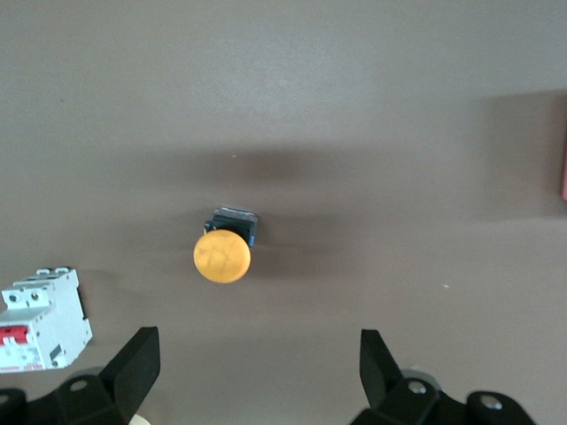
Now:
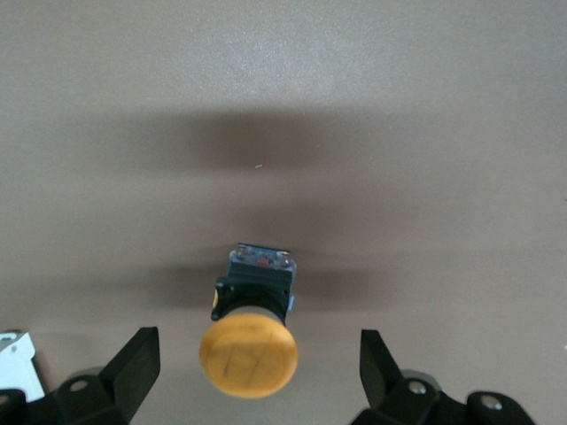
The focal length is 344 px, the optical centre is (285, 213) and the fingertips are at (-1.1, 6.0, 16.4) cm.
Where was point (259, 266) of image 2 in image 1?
[233, 217]
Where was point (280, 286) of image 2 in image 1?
[245, 227]
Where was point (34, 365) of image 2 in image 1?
[78, 293]
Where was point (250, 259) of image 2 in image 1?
[227, 214]
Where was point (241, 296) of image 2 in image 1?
[220, 228]
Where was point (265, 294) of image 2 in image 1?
[235, 229]
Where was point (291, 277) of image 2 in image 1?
[254, 224]
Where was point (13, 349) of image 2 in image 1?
[67, 277]
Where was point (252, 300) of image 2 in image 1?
[226, 229]
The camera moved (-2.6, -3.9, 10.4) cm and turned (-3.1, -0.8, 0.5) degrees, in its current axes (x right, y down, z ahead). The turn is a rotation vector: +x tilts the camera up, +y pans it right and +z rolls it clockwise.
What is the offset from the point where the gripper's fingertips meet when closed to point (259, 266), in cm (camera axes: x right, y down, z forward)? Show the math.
In image 1: (233, 217)
Lens distortion: small
Without the rotation = (233, 217) rotated by (3.1, 0.8, -0.5) degrees = (238, 199)
Shift in y = 199 - 266 = -67 px
Pixels from centre = 199 - 213 = -14 px
Depth = (focal length * move down - pixels from centre * move ahead) / shift = (344 * (-3.9) - (-14) * 10.4) / (-67) = (-1341.6 - (-145.6)) / (-67) = -1196 / (-67) = 17.9 cm
Right of the camera = (x - centre x) * depth / focal length = (259 - 285) * 17.9 / 344 = -1.4 cm
Down from the camera = (y - centre y) * depth / focal length = (266 - 213) * 17.9 / 344 = 2.8 cm
Offset = (right, down, depth) - fingertips = (-1.4, 2.8, 17.9) - (-1.1, 6.0, 16.4) = (-0.3, -3.2, 1.5) cm
Would closing now pinch that exact spot? no
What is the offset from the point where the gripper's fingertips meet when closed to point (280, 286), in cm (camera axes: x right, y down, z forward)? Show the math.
In image 1: (245, 227)
Lens distortion: small
Without the rotation = (245, 227) rotated by (3.1, 0.8, -0.5) degrees = (250, 209)
Shift in y = 209 - 286 = -77 px
Pixels from centre = 209 - 213 = -4 px
Depth = (focal length * move down - pixels from centre * move ahead) / shift = (344 * (-3.9) - (-4) * 10.4) / (-77) = (-1341.6 - (-41.6)) / (-77) = -1300 / (-77) = 16.9 cm
Right of the camera = (x - centre x) * depth / focal length = (280 - 285) * 16.9 / 344 = -0.2 cm
Down from the camera = (y - centre y) * depth / focal length = (286 - 213) * 16.9 / 344 = 3.6 cm
Offset = (right, down, depth) - fingertips = (-0.2, 3.6, 16.9) - (-1.1, 6.0, 16.4) = (0.9, -2.4, 0.5) cm
Would closing now pinch that exact spot? no
